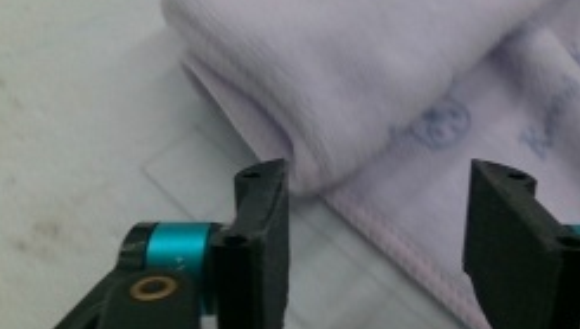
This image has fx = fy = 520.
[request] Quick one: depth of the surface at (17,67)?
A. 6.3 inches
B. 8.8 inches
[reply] A.
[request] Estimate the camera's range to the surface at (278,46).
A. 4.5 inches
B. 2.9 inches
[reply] A.
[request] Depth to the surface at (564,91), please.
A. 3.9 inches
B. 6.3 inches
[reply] B.
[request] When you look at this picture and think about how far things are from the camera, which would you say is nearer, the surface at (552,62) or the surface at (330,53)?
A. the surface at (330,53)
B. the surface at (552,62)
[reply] A.
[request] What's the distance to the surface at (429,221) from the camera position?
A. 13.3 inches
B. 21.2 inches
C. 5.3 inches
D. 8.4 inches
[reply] C.
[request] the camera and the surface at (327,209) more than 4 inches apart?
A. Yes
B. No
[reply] A.
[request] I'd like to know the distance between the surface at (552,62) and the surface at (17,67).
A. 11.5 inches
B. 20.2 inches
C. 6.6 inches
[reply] C.
